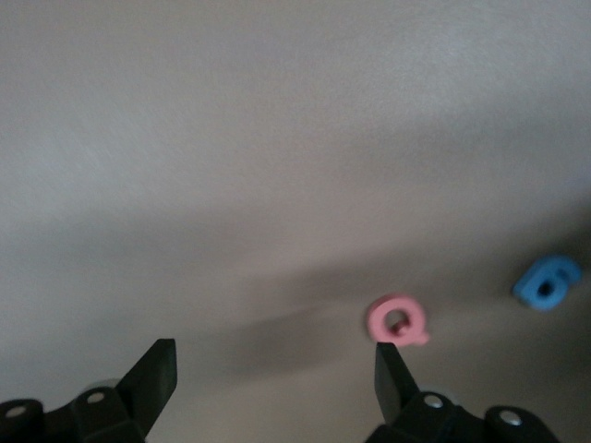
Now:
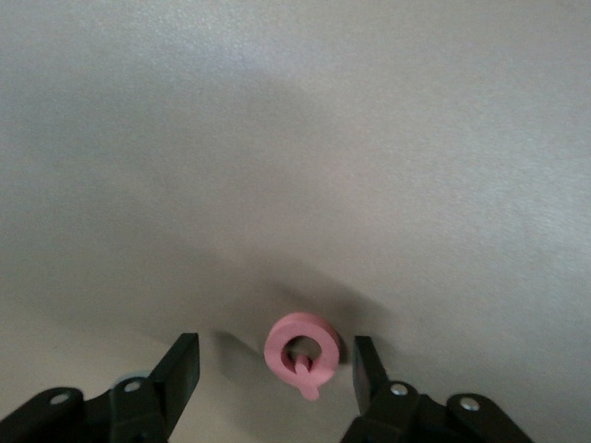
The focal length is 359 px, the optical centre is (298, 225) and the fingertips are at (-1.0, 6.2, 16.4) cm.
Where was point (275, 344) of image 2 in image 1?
[375, 321]
